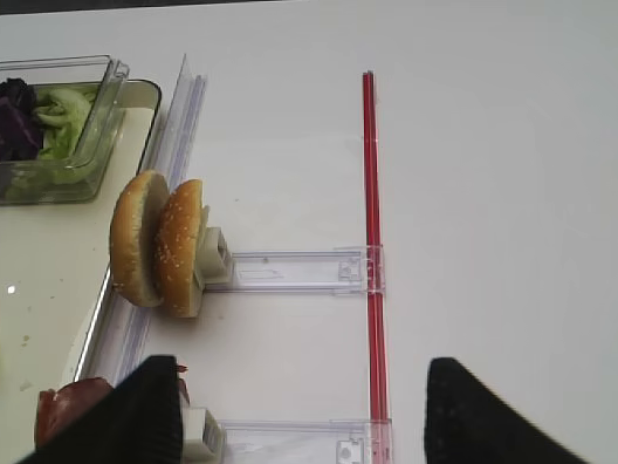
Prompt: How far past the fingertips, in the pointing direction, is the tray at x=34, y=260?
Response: 29.8cm

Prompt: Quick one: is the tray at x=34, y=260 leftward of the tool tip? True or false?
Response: true

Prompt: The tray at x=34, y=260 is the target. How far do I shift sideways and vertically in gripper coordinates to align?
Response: left 20.0cm and down 9.7cm

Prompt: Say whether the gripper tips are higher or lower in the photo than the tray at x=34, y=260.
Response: lower

